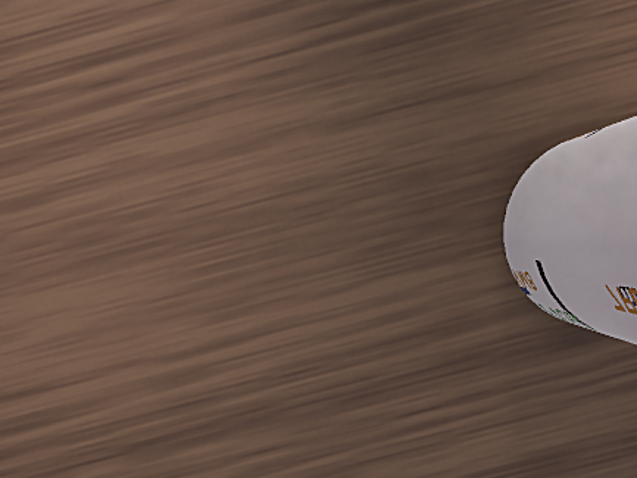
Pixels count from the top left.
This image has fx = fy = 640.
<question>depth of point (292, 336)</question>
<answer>It's 0.227m away.</answer>
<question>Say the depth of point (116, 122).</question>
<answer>Maybe 0.225m.</answer>
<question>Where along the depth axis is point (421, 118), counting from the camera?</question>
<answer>The depth is 0.228m.</answer>
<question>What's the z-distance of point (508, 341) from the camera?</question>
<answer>Looks like 0.229m.</answer>
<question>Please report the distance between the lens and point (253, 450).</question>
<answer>Maybe 0.227m.</answer>
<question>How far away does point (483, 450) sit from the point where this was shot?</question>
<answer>It's roughly 0.229m from the lens.</answer>
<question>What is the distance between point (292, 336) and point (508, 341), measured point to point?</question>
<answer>approx 0.077m</answer>
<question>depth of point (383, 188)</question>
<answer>Somewhere near 0.228m.</answer>
